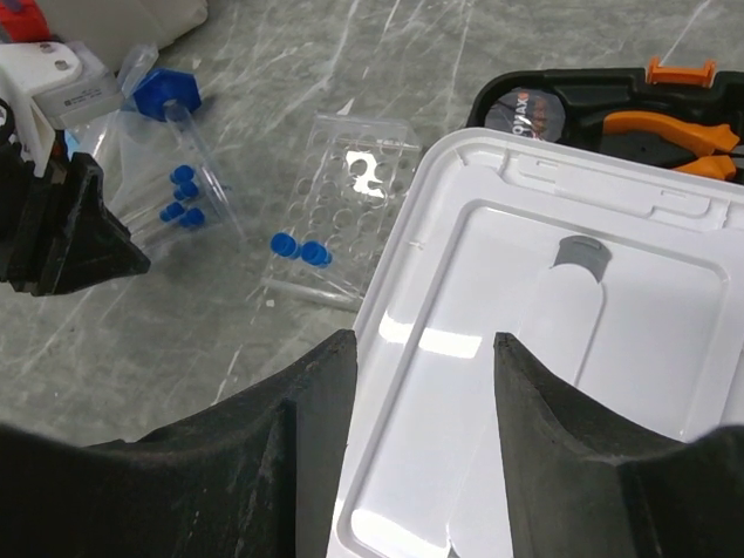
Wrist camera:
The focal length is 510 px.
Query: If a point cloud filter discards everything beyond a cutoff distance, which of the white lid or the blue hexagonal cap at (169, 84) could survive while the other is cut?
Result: The white lid.
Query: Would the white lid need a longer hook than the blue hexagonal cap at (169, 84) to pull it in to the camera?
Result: No.
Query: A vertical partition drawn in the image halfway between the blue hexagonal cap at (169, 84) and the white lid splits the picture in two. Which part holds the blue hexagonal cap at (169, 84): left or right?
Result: Left.
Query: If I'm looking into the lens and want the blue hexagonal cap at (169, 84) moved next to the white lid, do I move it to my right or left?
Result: Left.
